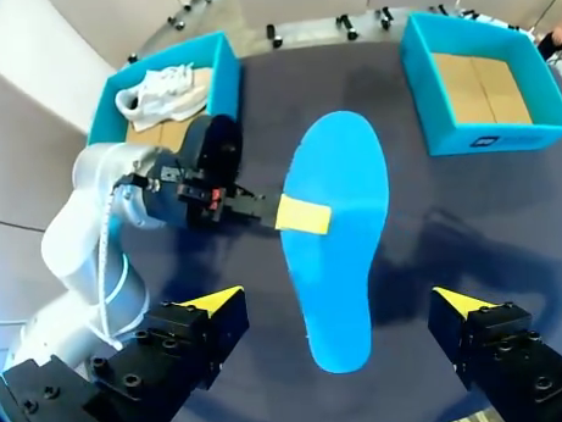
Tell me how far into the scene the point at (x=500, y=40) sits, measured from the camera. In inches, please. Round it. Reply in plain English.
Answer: It's about 14 inches away.
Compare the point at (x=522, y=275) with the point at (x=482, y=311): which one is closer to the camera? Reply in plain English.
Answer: The point at (x=482, y=311) is nearer.
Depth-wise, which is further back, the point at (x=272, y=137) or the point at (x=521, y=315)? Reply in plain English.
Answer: The farther one is the point at (x=272, y=137).
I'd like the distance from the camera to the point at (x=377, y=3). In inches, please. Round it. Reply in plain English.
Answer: It's 47 inches away.
